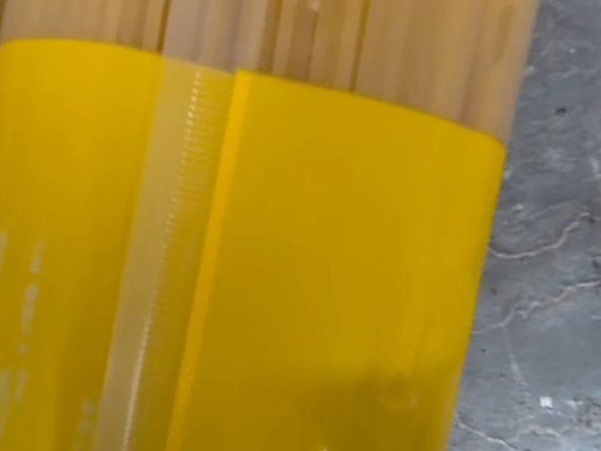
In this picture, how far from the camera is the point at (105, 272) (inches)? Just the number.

3.0

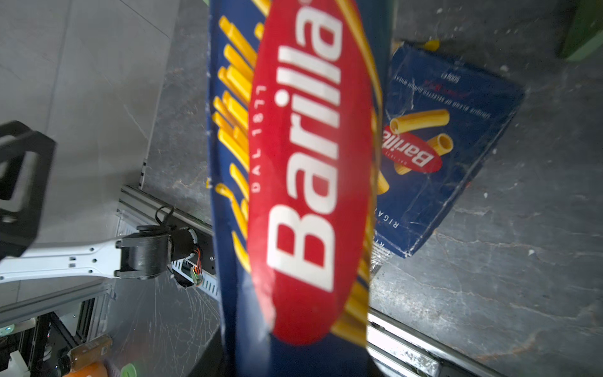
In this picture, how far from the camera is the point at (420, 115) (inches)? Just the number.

10.2

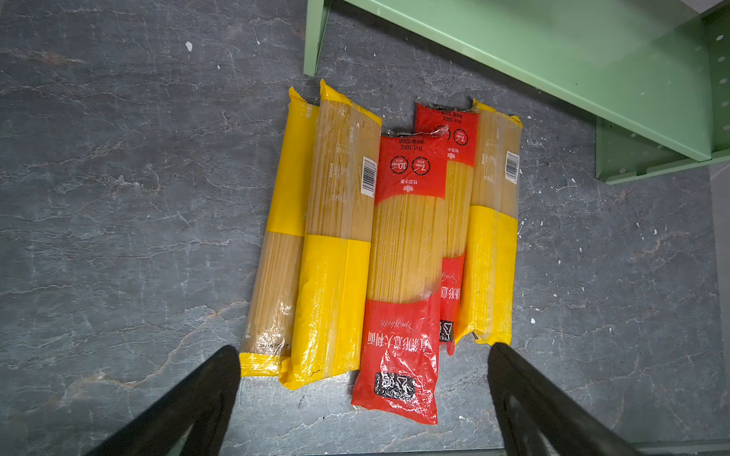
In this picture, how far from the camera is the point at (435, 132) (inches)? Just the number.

12.1

